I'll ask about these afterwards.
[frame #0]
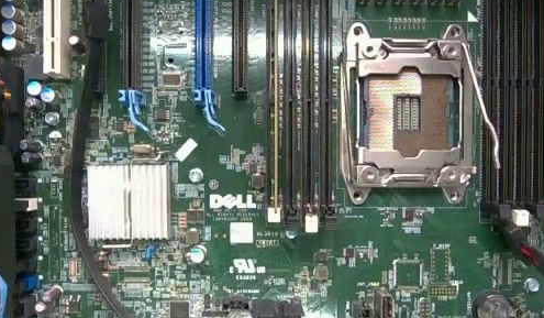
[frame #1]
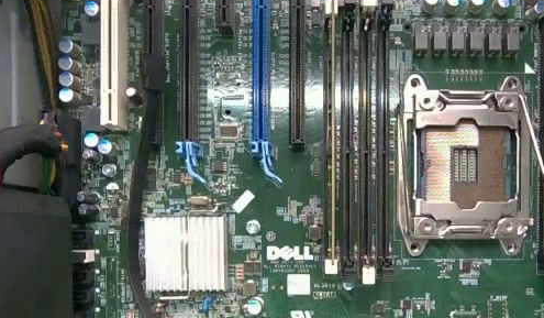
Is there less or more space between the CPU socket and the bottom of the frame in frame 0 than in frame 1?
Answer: more
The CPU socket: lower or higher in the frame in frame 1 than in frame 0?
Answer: lower
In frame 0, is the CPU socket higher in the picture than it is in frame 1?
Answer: yes
